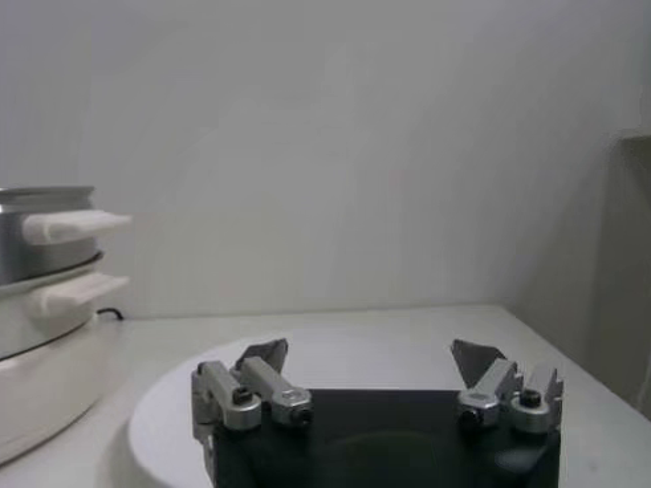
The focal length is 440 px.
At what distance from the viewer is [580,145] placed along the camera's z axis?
0.690m

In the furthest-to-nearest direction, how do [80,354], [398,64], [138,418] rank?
[398,64] → [80,354] → [138,418]

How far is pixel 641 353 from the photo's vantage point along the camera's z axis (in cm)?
74.7

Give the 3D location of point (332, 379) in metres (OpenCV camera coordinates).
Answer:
(0.008, 0.151, 0.484)

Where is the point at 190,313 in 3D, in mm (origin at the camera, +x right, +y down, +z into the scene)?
(-228, 118, 748)

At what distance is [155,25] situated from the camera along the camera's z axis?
26.59 inches

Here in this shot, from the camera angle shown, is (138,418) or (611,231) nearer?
(138,418)

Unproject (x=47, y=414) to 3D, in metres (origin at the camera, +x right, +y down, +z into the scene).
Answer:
(-0.239, 0.146, 0.384)

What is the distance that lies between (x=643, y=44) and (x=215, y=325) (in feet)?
2.687

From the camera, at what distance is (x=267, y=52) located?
67.7 cm

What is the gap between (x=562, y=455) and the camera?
329 mm

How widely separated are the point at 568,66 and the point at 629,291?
399 mm

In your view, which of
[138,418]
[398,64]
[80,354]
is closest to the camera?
[138,418]

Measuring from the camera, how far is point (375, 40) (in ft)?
2.197

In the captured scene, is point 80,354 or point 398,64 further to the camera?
point 398,64

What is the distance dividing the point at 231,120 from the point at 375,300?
0.377 metres

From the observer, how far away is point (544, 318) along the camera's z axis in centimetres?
74.1

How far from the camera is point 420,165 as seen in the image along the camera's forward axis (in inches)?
27.57

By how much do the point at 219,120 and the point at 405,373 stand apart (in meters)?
0.475

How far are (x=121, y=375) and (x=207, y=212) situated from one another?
286 millimetres

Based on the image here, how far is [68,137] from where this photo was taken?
706 mm

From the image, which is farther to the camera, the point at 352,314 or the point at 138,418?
the point at 352,314

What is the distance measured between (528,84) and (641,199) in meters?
0.279
